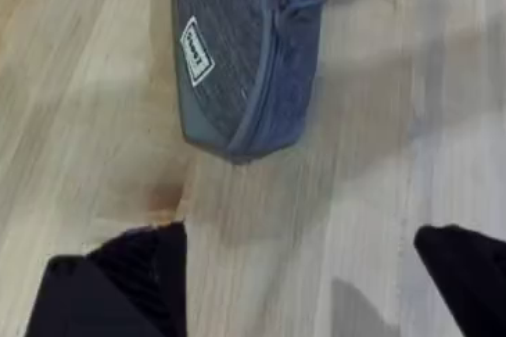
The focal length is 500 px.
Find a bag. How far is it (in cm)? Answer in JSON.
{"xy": [246, 17], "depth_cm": 26.3}
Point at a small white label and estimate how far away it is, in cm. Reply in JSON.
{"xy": [200, 63], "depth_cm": 29.6}
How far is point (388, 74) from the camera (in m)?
0.362
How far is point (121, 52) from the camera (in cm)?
34.9
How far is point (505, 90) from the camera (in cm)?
36.5
